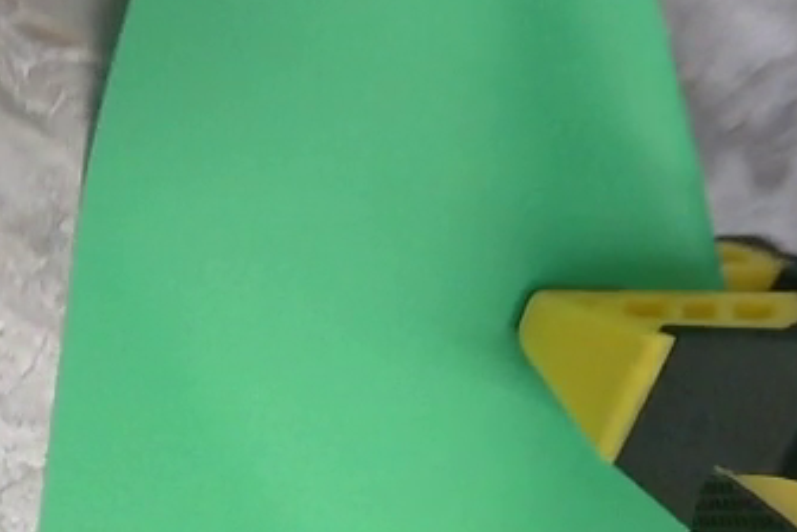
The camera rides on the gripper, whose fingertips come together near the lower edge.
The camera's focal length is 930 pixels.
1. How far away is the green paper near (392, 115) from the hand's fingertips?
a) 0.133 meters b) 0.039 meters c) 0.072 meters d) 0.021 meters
a) 0.133 meters
